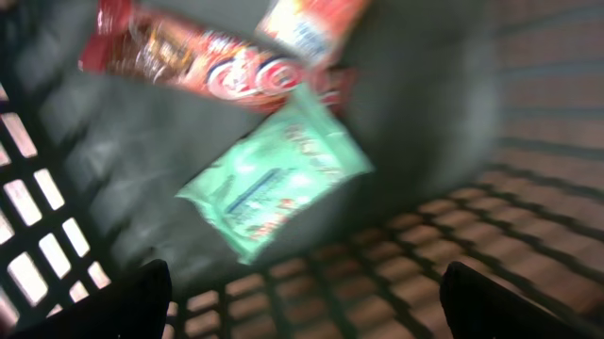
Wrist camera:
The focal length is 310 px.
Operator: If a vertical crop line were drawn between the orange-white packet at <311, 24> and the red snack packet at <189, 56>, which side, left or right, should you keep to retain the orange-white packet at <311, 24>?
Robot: Right.
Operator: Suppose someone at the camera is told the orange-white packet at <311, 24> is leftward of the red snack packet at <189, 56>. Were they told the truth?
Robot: No.
